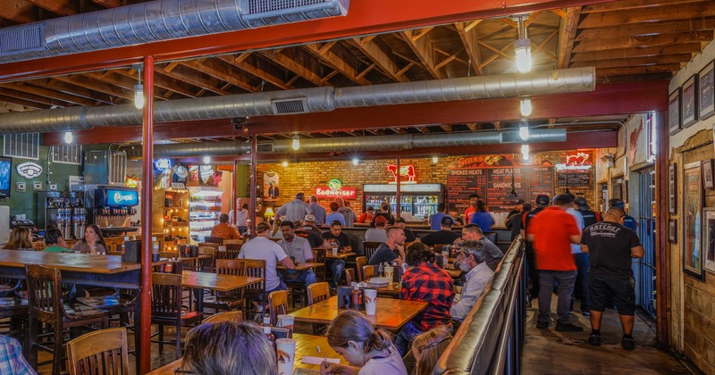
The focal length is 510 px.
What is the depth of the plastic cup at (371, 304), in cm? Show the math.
Opposite edges: (370, 288), (370, 315)
Real size ≈ 20.8 cm
Apparent size = 315 − 288 = 27 px
Distance from the camera = focal length × real size ÷ apparent size = 510 × 20.8 ÷ 27 = 392.9 cm
